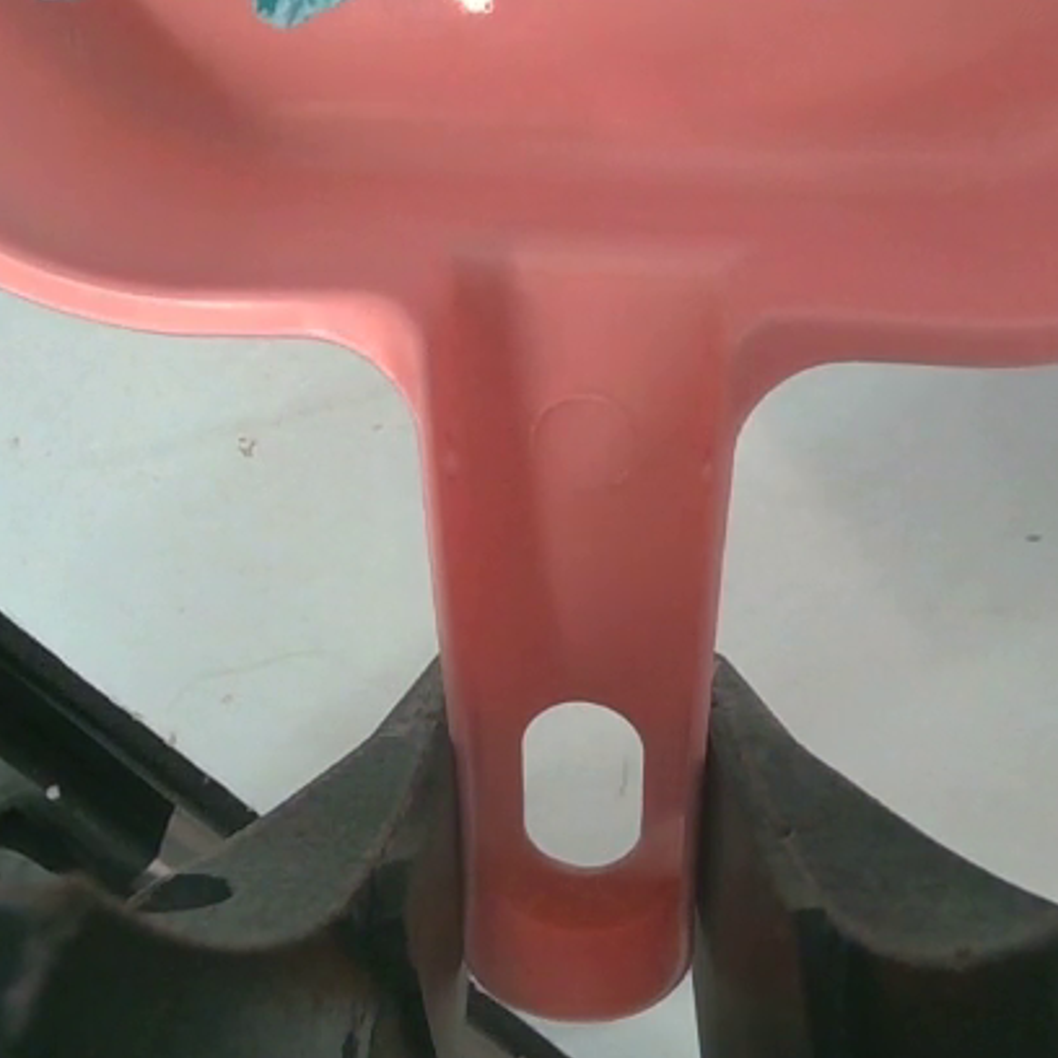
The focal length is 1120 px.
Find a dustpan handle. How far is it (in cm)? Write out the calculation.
Location: (576, 413)
Edge pixels: (442, 645), (711, 622)
Size in pixels = sqrt((711 - 442)^2 + (645 - 622)^2) = 270 px
Actual size: about 2.5 cm
Distance from the camera = focal length * actual size / size in pixels = 1120 * 2.5 / 270 = 10.4 cm
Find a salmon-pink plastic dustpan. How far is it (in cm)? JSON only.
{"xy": [659, 159], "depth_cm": 10.9}
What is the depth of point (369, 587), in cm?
23.9
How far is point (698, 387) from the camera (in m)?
0.095
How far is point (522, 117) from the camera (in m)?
0.110
